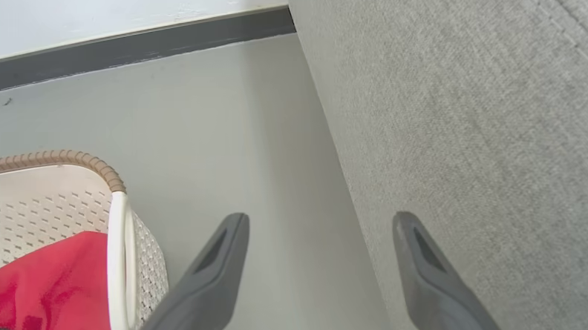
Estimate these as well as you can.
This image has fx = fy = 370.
closest between point (185, 61) and the seat at (564, 103): The seat at (564, 103).
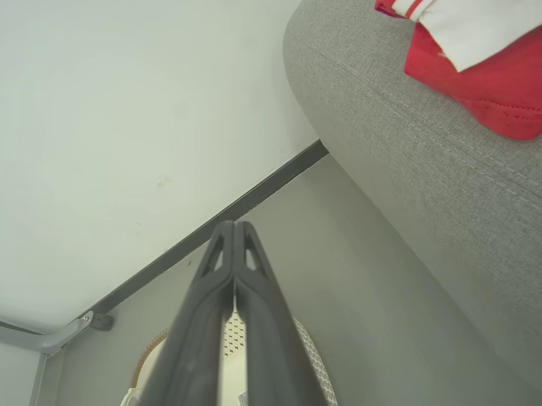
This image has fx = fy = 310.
closest between point (502, 119) and point (239, 97): Point (502, 119).
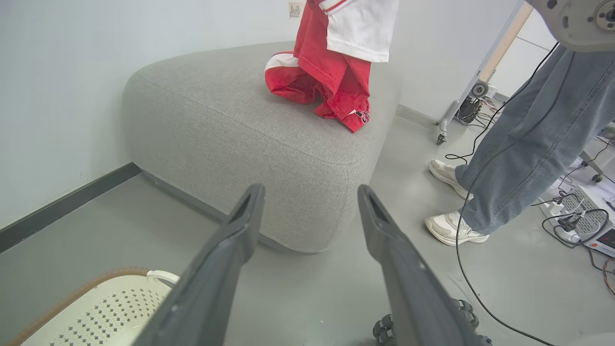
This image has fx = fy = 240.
closest between the seat at (230, 120) and point (403, 260): Point (403, 260).
